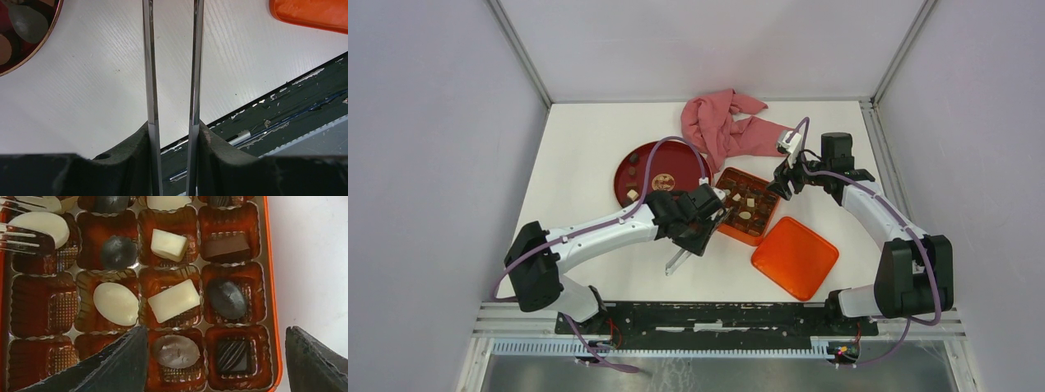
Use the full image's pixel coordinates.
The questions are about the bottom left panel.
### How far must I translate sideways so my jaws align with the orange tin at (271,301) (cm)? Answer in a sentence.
I need to move sideways to line up with the orange tin at (271,301), and the move is 3.6 cm to the right.

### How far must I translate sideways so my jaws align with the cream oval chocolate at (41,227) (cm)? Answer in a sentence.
I need to move sideways to line up with the cream oval chocolate at (41,227), and the move is 11.3 cm to the left.

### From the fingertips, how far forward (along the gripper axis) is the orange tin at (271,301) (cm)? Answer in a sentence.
The forward offset of the orange tin at (271,301) from the gripper's fingertips along the gripper's pointing direction is 6.2 cm.

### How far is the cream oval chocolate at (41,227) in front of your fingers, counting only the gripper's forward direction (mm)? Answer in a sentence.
The remaining forward travel before the fingers are even with the cream oval chocolate at (41,227) is 95 mm.

